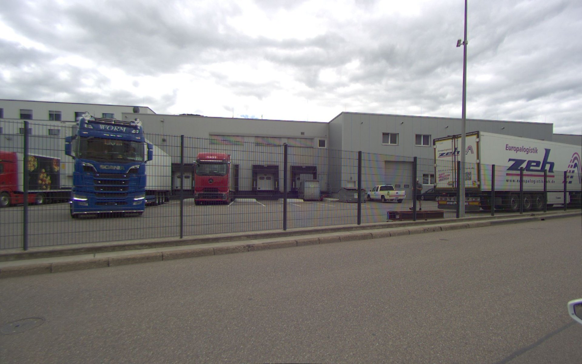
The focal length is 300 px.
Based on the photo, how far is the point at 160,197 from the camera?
2320cm

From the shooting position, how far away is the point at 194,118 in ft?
124

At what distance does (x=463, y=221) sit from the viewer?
35.0 feet

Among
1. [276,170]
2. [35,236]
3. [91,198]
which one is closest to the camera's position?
[35,236]

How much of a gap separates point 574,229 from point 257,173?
3265 centimetres

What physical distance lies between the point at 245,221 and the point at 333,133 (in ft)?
97.6

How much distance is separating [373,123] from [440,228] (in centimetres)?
2741

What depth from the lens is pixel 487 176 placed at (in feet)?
50.1

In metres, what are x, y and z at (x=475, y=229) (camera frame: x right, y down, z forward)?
(5.92, 1.42, 9.69)

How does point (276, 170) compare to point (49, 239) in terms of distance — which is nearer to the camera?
point (49, 239)

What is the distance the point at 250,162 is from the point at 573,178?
3089 cm

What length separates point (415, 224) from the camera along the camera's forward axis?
9.50 meters

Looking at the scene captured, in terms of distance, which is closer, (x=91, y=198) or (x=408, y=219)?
(x=408, y=219)

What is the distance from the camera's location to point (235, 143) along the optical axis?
3865 cm

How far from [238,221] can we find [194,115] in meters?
31.8

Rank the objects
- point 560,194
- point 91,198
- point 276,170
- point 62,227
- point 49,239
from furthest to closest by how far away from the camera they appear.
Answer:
point 276,170, point 560,194, point 91,198, point 62,227, point 49,239

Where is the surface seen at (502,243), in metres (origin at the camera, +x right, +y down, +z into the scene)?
(5.27, 1.44, 7.52)

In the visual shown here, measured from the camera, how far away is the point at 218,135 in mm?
38195

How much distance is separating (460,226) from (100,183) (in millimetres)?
13080

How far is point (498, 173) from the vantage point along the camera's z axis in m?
15.7

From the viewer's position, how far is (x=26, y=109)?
61.1m

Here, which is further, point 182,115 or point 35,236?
point 182,115

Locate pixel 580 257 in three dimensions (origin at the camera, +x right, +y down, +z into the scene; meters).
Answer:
(5.91, 1.45, 6.14)
